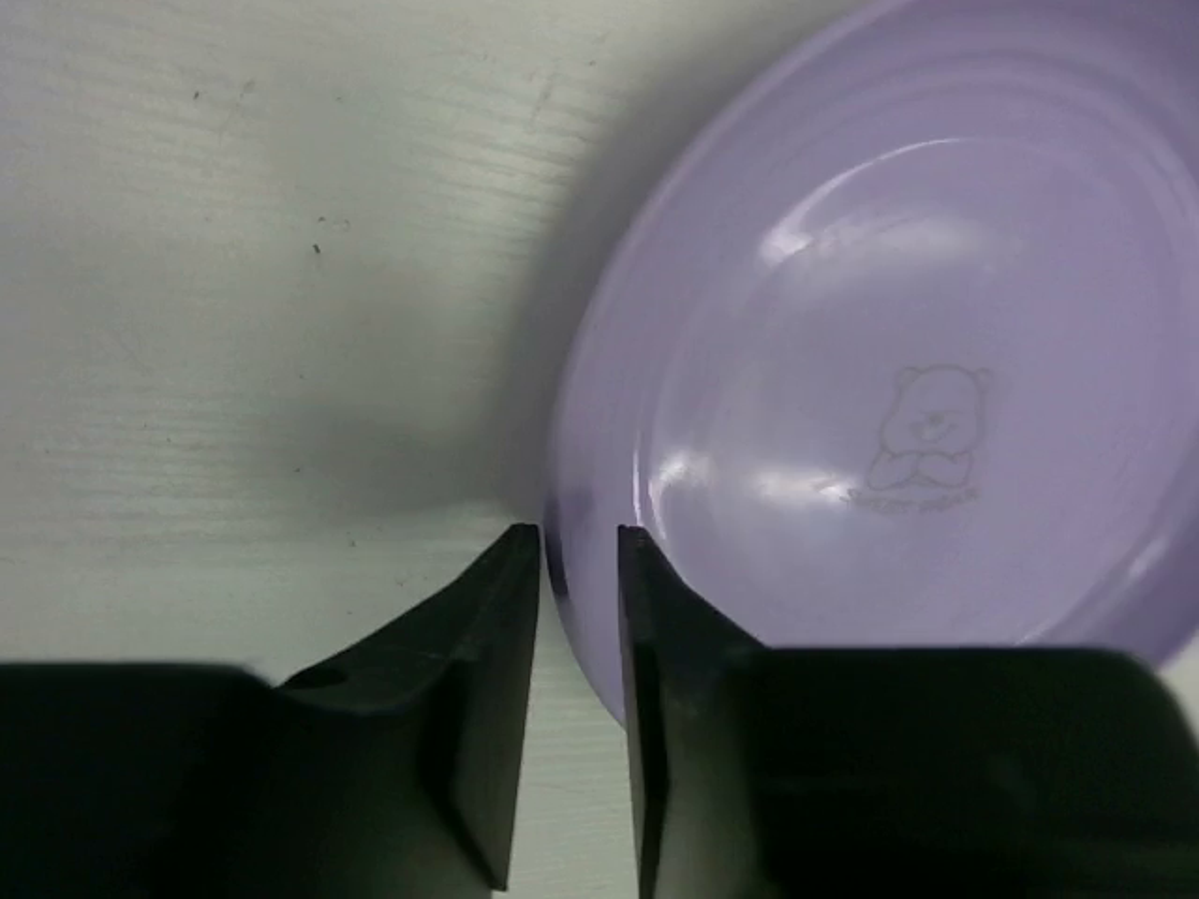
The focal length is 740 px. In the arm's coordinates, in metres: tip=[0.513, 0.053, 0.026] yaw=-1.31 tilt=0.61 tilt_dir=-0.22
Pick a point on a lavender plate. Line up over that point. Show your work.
Lavender plate: pixel (885, 369)
Spot straight below the gripper: (561, 517)
Error right in the image: about 0.078 m
Error up in the image: about 0.028 m
Image right, in the arm's axes = (cos(yaw), sin(yaw)) = (cos(-1.31), sin(-1.31)) = (0.258, -0.966)
Image up, in the arm's axes = (-sin(yaw), cos(yaw)) = (0.966, 0.258)
Move = error right * image right + error up * image up = 0.078 * (0.258, -0.966) + 0.028 * (0.966, 0.258) = (0.047, -0.068) m
New position = tip + move = (0.513, 0.053) + (0.047, -0.068) = (0.560, -0.015) m
Distance to move = sqrt(0.047^2 + (-0.068)^2) = 0.083 m
Lined up already (within 0.02 m)? 0.083 >= 0.02, so no
